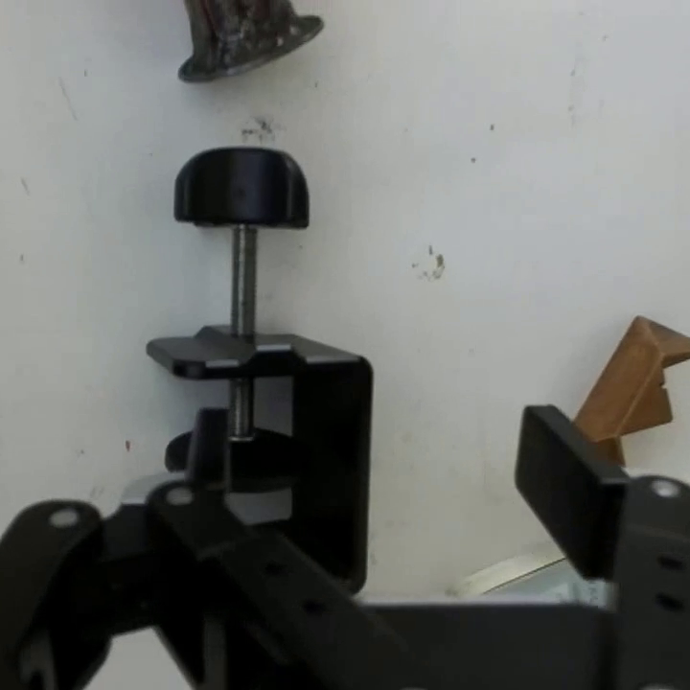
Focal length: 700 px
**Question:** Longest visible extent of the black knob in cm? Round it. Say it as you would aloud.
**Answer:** Four centimetres.

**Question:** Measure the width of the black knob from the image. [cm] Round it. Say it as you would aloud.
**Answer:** Two centimetres.

